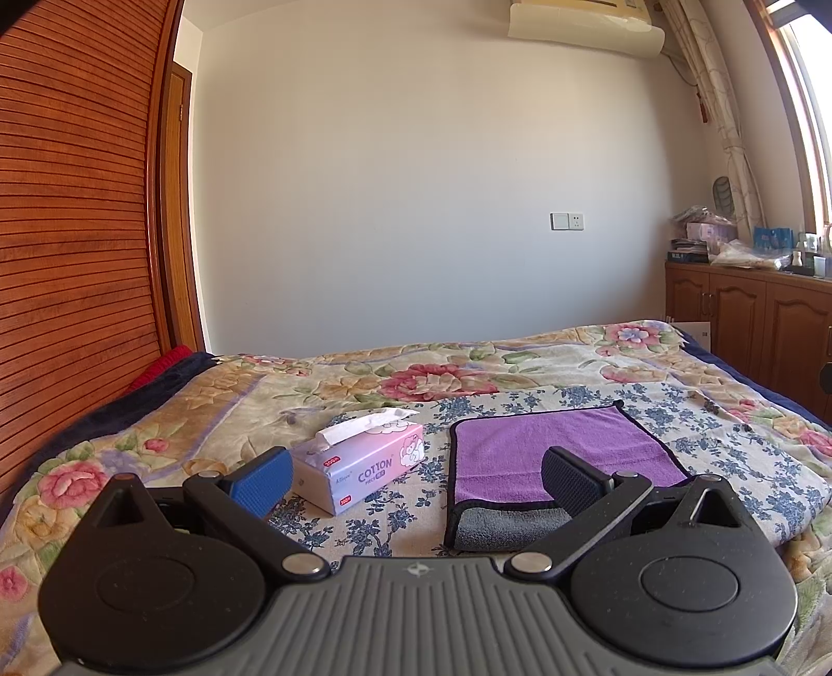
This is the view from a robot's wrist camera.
What's the distance from my viewpoint to the towel @ [529, 449]? Round it. Write numbers in words.
Forty-nine centimetres.

Between the bed @ [259, 394] and the blue-flowered cloth @ [738, 446], what's the distance? Round it. Write numbers in words.
Ninety centimetres.

